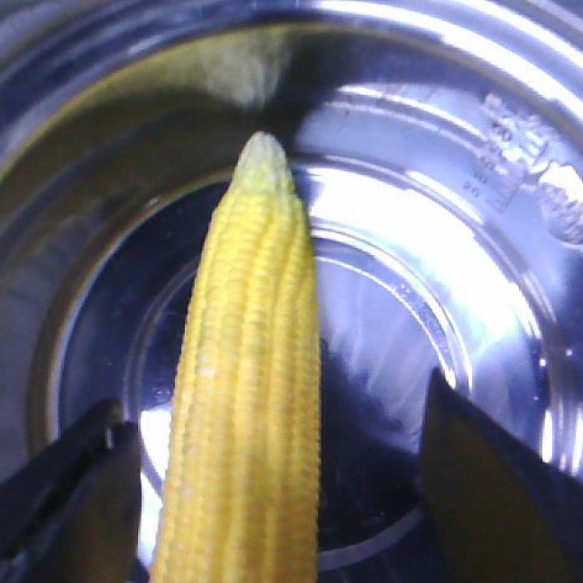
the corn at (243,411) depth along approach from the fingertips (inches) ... 1.4
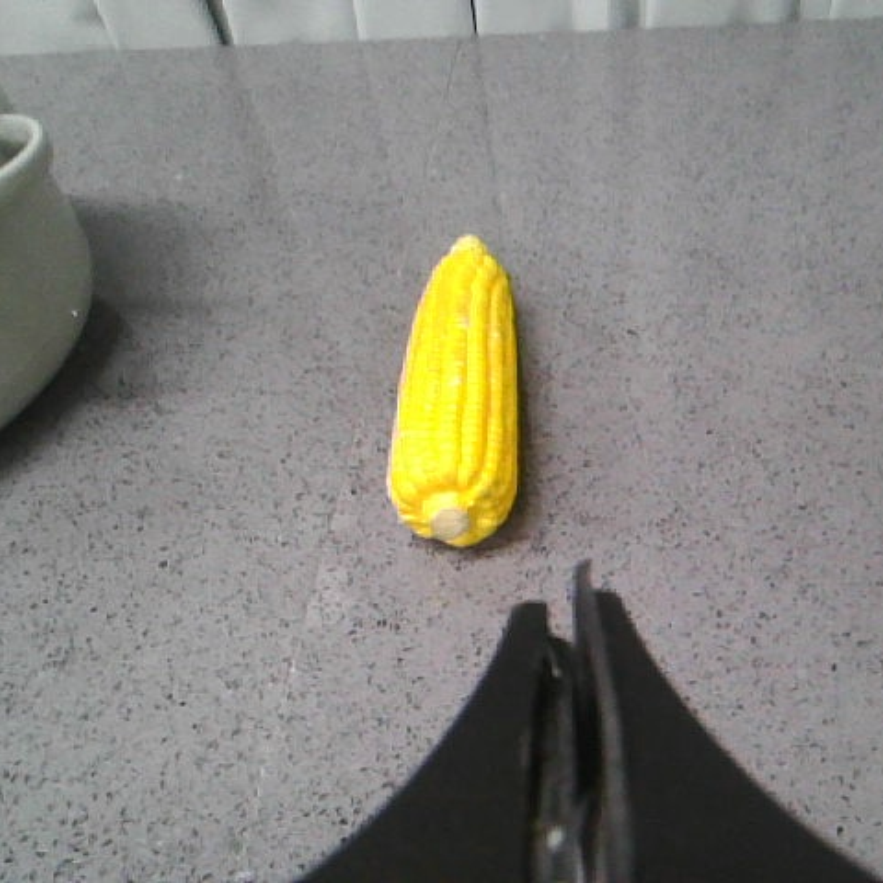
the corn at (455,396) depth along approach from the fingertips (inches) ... 9.0
